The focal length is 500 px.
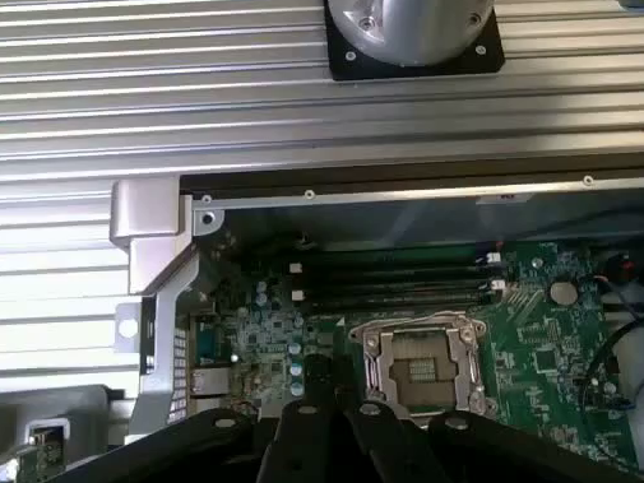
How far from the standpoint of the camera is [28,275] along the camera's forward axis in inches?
15.53

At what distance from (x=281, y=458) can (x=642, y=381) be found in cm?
37.3

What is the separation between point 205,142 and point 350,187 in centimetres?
22.2

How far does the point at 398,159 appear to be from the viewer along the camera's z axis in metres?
0.430

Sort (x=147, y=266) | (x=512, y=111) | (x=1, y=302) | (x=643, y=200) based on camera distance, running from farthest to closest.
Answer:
(x=512, y=111) > (x=1, y=302) > (x=643, y=200) > (x=147, y=266)

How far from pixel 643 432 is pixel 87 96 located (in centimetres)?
51.6

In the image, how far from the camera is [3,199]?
0.411 metres

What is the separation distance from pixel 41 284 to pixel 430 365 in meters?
0.311

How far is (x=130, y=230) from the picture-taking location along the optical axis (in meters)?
0.238

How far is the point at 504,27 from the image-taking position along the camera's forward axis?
0.470 metres

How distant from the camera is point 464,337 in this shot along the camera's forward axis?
14.69 inches

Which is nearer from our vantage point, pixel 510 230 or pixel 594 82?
pixel 510 230

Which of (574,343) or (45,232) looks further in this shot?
(45,232)

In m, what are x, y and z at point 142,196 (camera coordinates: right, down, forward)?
(-0.088, -0.022, 0.241)

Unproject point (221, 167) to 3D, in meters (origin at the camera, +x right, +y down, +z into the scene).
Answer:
(-0.086, -0.063, 0.422)

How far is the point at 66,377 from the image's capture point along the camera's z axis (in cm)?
37.5

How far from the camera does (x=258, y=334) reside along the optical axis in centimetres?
37.2

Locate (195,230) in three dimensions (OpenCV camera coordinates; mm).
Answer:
(-61, -6, 240)

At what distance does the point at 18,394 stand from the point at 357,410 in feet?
1.181

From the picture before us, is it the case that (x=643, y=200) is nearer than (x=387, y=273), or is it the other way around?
(x=643, y=200)

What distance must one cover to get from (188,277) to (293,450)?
0.557 ft

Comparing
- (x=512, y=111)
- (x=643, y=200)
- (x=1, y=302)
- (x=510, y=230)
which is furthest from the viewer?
(x=512, y=111)

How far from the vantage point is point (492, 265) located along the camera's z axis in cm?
37.9
